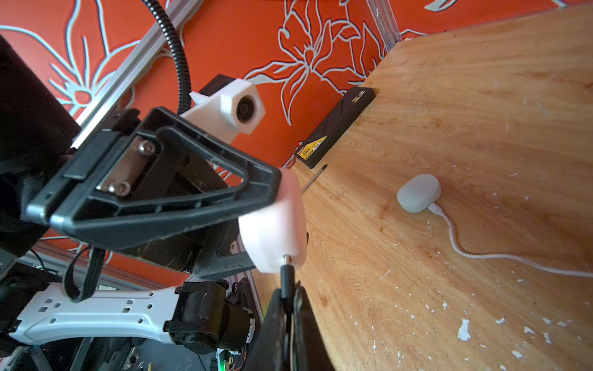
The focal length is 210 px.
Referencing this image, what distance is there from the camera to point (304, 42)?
22.68 inches

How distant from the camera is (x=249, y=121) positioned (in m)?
0.15

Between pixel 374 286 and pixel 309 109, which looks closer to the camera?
pixel 374 286

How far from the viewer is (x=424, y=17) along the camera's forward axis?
54.1 centimetres

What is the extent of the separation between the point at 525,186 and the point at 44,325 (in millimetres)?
613

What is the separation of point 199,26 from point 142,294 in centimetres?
51.3

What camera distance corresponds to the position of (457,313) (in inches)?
9.03

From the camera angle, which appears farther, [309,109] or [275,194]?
[309,109]

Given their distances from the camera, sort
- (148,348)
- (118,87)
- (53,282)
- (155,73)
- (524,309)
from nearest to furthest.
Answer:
(524,309) < (53,282) < (118,87) < (155,73) < (148,348)

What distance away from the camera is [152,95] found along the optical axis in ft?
1.57

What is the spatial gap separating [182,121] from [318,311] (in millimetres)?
336

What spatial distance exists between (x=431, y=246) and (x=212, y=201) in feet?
0.99

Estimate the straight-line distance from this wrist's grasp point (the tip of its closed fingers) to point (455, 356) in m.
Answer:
0.24

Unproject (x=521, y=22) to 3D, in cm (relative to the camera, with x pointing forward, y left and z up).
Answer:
(38.2, -42.8, 27.2)

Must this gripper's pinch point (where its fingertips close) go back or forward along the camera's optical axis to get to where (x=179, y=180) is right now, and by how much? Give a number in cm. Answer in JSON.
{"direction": "forward", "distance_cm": 2.0}

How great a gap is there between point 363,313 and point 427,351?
0.08 metres

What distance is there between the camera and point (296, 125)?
2.133 ft

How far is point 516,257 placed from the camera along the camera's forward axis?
222mm

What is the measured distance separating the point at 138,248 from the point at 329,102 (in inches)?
25.61

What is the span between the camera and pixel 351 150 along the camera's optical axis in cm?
49.4

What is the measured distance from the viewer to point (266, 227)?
94 millimetres

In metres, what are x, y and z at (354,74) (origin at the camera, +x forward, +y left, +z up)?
(0.668, -0.208, 0.319)

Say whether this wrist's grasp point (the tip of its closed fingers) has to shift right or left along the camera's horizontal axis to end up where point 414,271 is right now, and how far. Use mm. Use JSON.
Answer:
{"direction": "right", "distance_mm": 166}

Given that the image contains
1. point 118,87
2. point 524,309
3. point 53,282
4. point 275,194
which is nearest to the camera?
point 275,194

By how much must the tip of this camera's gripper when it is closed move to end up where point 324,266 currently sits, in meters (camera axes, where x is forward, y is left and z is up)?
(0.274, -0.060, -0.092)

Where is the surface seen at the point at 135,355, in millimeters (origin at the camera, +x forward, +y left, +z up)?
(601, 449, -473)

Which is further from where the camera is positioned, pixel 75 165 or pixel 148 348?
pixel 148 348
